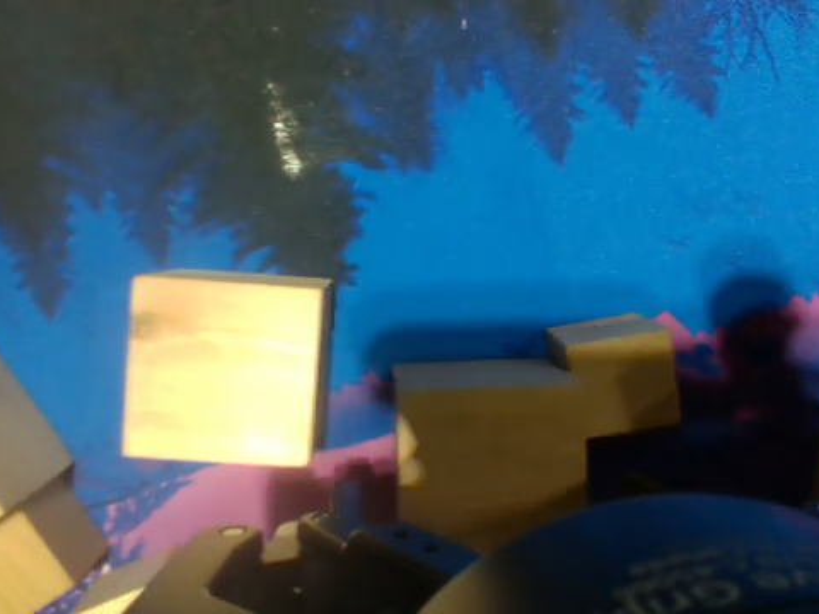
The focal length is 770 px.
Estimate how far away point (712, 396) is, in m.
0.253
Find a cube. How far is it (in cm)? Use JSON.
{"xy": [229, 341], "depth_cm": 20.4}
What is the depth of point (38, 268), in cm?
25.0
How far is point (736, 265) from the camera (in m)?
0.249
